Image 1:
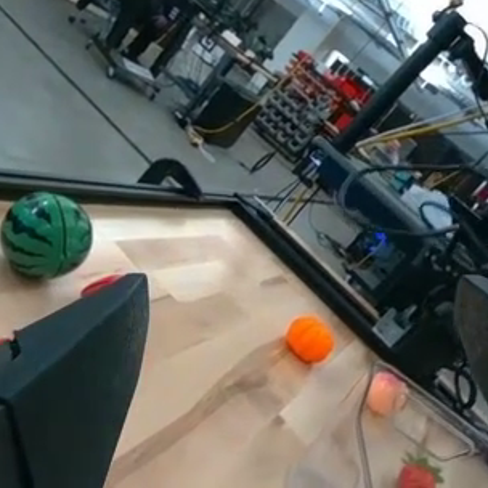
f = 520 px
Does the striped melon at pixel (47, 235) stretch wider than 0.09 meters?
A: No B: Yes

A

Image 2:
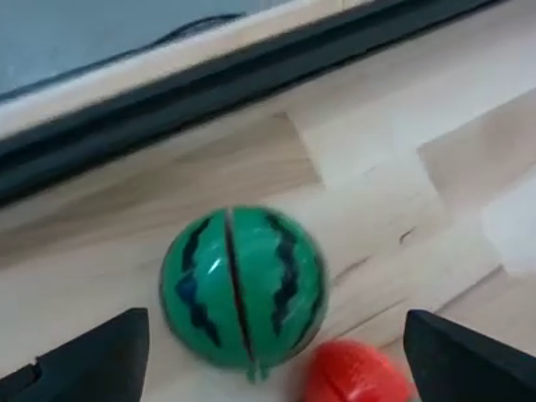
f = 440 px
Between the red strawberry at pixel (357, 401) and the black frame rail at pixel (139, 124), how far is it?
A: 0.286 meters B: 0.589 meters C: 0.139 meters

C

